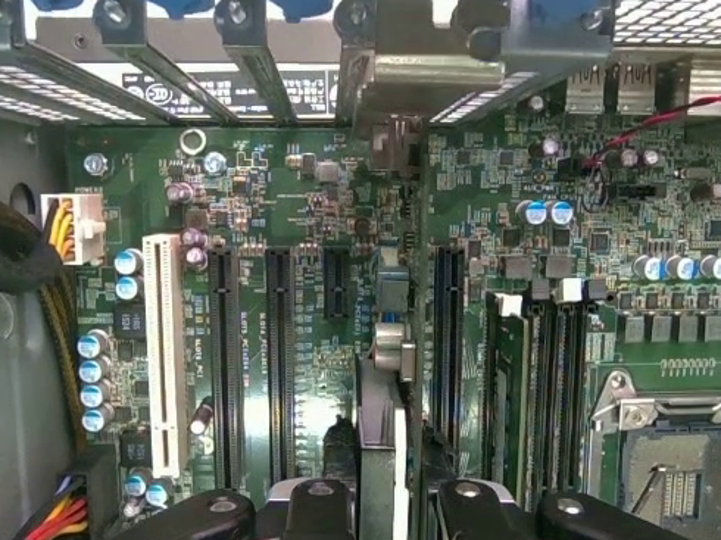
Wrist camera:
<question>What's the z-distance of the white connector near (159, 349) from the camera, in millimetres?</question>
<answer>201</answer>
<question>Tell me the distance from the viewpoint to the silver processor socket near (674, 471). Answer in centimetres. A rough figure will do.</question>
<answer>23</answer>
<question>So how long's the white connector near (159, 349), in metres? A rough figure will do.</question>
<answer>0.09</answer>
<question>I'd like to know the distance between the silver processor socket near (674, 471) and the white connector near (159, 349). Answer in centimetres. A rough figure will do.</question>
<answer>20</answer>
